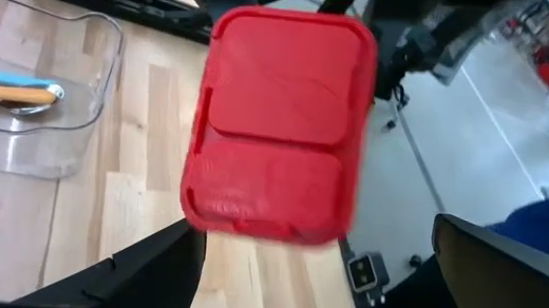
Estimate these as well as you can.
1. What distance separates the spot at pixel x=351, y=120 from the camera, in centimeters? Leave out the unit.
9.0
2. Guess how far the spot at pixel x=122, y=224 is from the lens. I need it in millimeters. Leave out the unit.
379
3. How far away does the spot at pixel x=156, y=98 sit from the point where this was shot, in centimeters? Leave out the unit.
50.1
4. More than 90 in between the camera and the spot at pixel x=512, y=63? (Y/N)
Y.
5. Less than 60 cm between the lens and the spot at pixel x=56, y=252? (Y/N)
Y.
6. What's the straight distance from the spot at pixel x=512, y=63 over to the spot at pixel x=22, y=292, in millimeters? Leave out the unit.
5496
